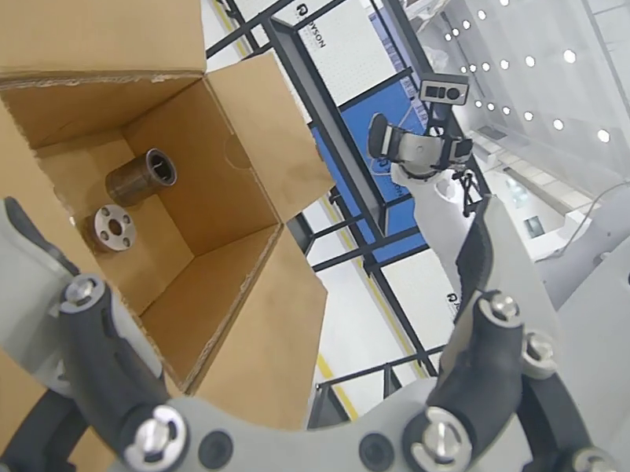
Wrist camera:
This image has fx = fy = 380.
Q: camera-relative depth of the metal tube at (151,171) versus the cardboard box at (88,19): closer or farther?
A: farther
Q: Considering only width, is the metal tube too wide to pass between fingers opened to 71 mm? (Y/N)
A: N
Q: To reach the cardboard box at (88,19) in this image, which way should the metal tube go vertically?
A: up
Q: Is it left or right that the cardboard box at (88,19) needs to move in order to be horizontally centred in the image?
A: right
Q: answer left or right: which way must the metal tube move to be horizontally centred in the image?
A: right
